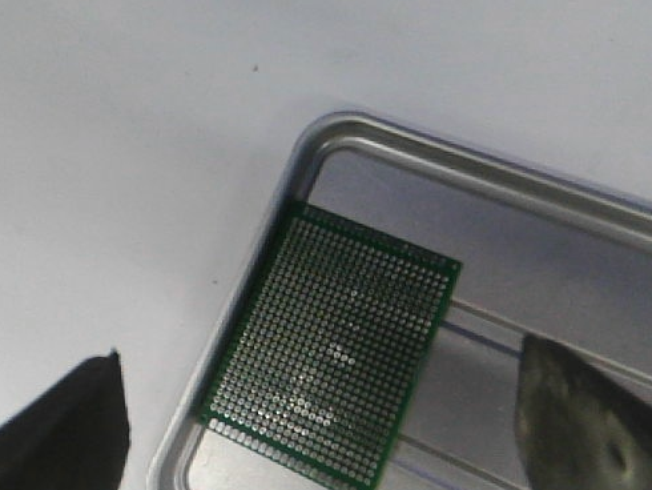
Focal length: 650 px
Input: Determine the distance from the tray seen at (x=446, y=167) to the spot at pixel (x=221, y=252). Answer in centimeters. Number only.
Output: 7.9
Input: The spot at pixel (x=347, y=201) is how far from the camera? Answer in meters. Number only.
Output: 0.212
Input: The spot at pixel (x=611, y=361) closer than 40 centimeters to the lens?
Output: yes
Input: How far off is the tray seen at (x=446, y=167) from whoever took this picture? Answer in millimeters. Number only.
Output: 208
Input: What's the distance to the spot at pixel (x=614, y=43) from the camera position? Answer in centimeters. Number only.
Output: 20.8
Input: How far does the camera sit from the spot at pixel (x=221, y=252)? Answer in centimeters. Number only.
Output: 21.8
